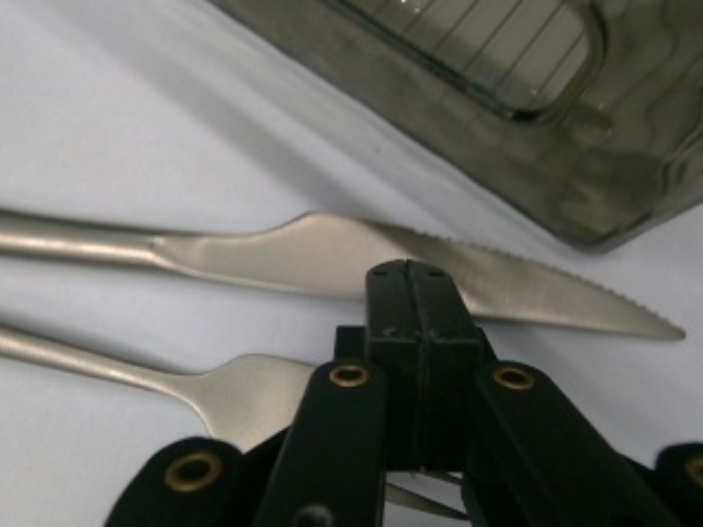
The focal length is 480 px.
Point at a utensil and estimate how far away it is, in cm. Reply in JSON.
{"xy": [313, 258], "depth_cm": 11.8}
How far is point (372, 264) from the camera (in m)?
0.112
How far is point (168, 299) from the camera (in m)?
0.114
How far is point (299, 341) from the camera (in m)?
0.110
